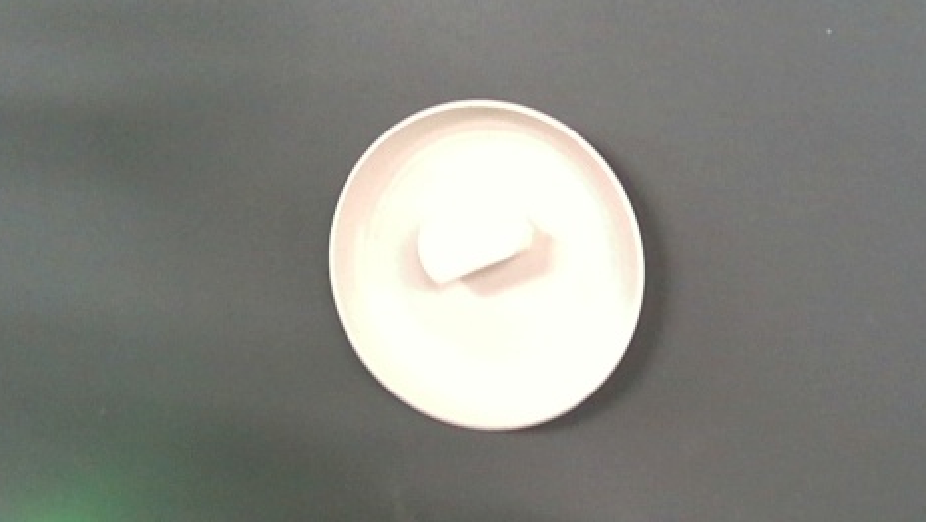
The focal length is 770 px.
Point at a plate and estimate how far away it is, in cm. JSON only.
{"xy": [486, 254], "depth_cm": 44.8}
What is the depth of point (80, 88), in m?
0.509
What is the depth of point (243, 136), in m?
0.493
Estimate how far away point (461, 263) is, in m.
0.449
